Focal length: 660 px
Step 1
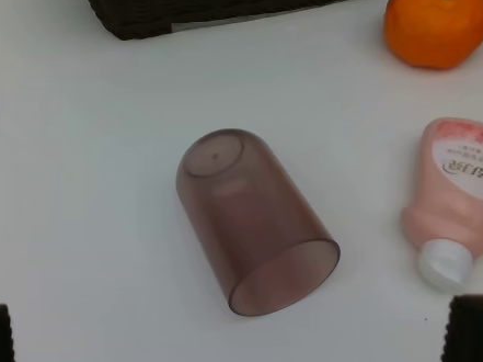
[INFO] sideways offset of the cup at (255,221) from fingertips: right 0.021 metres
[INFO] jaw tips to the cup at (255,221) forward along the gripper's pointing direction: 0.190 metres
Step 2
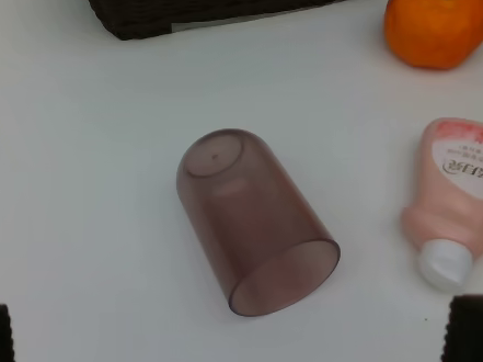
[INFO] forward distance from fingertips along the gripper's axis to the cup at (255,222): 0.190 metres
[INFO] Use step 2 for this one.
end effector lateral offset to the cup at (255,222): right 0.021 metres
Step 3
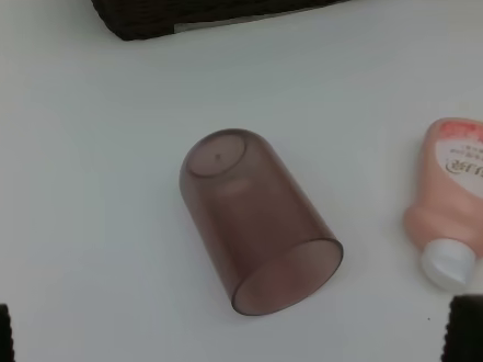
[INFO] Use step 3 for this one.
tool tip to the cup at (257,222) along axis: 0.191 metres
